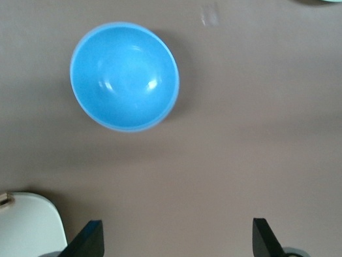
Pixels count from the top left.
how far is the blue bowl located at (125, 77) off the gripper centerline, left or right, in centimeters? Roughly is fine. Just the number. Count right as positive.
-9

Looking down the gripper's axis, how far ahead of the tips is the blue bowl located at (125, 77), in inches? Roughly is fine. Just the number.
8

